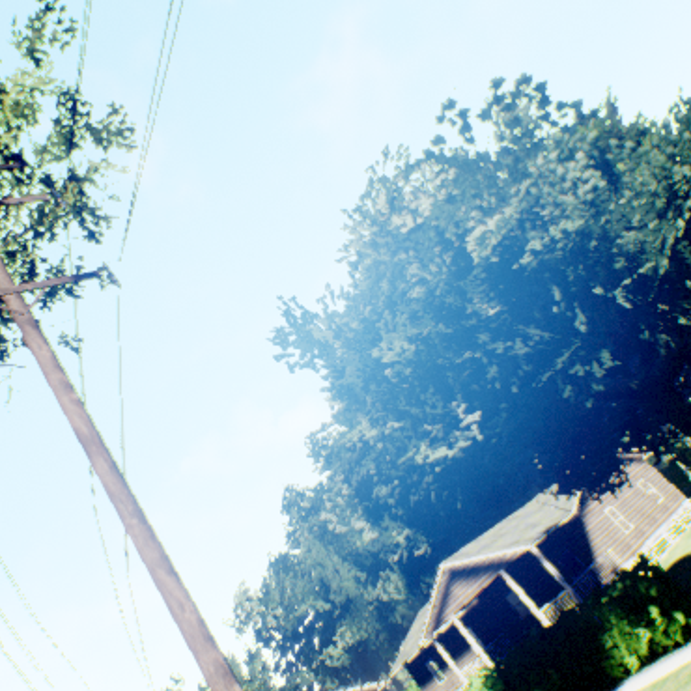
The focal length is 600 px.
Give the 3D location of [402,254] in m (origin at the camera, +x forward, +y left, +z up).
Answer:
(15.47, -1.41, 2.33)

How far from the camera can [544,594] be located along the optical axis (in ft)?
118

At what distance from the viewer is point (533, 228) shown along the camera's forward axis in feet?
42.2

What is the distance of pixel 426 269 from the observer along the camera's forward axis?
50.0 feet

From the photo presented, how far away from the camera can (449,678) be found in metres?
42.1

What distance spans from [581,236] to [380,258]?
517 cm

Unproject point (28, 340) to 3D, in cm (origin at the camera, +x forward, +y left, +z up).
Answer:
(614, 340, 5)

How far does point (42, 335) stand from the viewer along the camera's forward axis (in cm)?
621

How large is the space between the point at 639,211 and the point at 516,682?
1534cm

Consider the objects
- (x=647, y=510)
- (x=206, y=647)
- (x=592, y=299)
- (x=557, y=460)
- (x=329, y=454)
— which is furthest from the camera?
(x=647, y=510)

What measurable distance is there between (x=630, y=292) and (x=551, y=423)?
247 inches

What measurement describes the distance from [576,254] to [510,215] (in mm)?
1713

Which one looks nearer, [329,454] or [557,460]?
[329,454]

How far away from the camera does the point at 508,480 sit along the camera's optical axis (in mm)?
58175

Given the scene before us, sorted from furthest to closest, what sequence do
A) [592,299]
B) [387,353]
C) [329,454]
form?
[329,454] → [387,353] → [592,299]

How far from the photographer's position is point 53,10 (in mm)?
8154

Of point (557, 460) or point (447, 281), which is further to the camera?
point (557, 460)

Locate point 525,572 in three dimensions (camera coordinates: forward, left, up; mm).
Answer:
(36545, -10581, -13485)

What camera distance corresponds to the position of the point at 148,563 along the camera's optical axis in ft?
16.2

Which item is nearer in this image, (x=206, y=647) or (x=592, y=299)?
(x=206, y=647)

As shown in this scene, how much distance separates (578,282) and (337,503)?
5766 cm

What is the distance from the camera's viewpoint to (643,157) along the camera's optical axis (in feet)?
46.1

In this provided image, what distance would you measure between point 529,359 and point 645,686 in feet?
27.6
